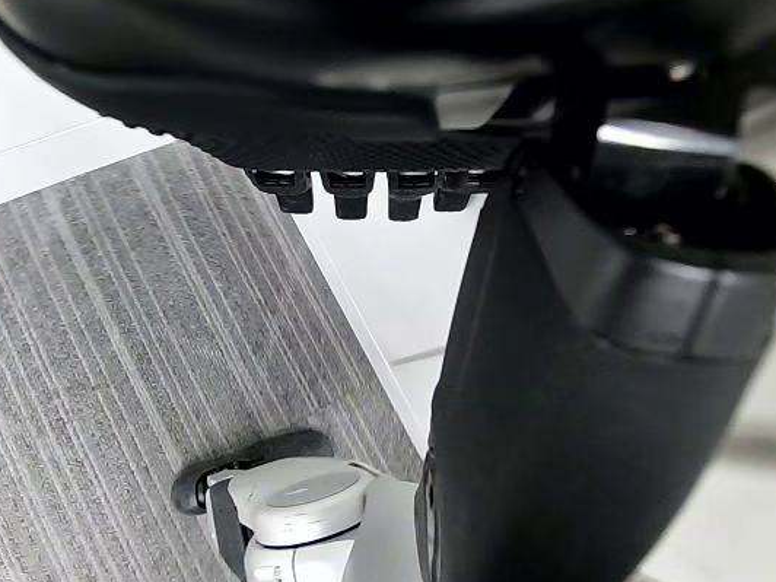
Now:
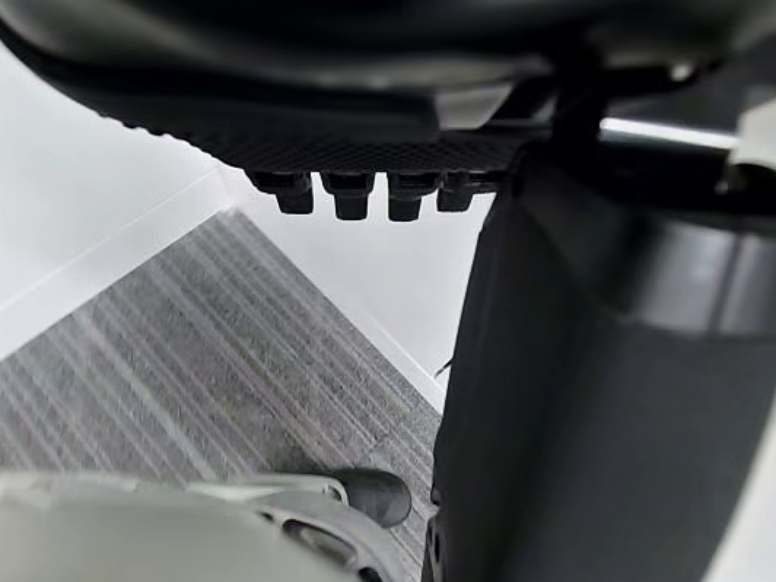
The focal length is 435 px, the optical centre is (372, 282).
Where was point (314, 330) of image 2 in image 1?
[287, 280]
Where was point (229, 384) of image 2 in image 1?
[186, 311]
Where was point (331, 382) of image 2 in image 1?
[290, 337]
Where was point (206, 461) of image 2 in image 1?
[144, 380]
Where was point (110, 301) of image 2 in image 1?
[81, 189]
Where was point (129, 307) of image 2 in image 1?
[100, 201]
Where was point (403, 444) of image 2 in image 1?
[344, 415]
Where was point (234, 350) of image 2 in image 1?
[199, 278]
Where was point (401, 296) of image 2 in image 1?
[378, 283]
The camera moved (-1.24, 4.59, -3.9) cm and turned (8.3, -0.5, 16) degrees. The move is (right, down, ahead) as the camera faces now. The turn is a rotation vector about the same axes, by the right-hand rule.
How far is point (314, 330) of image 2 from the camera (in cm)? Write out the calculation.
In image 1: (287, 280)
Lens distortion: small
With the camera's turn undone = (287, 280) rotated by (-8.3, 0.5, -16) degrees = (301, 366)
Shift in y = 366 - 330 = 36 px
Pixels from centre = 366 - 282 = 84 px
Depth = (focal length * move down - pixels from centre * move ahead) / shift = (435 * 4.59 - 84 * (-3.9)) / 36 = (1996.65 - (-327.6)) / 36 = 2324.25 / 36 = 64.6 cm
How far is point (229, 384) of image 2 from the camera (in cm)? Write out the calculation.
In image 1: (186, 311)
Lens distortion: small
With the camera's turn undone = (186, 311) rotated by (-8.3, 0.5, -16) degrees = (210, 426)
Shift in y = 426 - 384 = 42 px
Pixels from centre = 426 - 282 = 144 px
Depth = (focal length * move down - pixels from centre * move ahead) / shift = (435 * 4.59 - 144 * (-3.9)) / 42 = (1996.65 - (-561.6)) / 42 = 2558.25 / 42 = 60.9 cm
